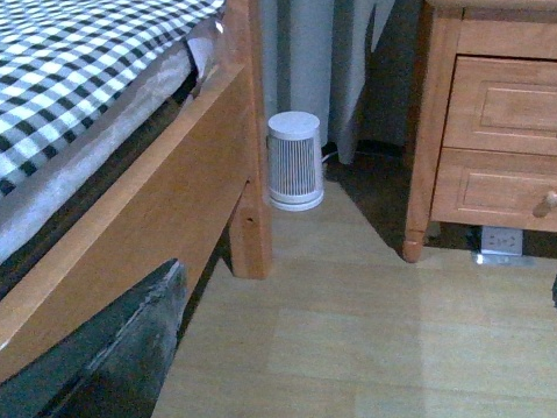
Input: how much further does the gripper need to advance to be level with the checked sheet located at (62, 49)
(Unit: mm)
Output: 240
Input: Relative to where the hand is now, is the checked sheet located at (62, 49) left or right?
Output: left
